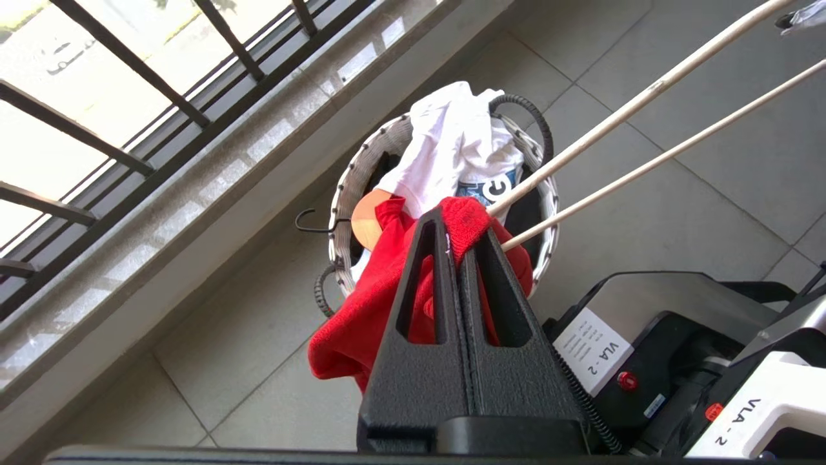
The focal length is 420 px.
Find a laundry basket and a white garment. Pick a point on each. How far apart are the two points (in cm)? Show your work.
Laundry basket: at (388, 141), depth ≈ 71.8 cm
White garment: at (460, 162), depth ≈ 66.3 cm
Gap across the image ≈ 12.6 cm
Depth gap = 71.8 - 66.3 = 5.5 cm
Distance = √(gap across the image² + depth gap²) = √(12.6² + 5.5²) = 13.7 cm
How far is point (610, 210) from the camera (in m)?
0.96
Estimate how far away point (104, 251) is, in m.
0.77
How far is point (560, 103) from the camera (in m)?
1.04
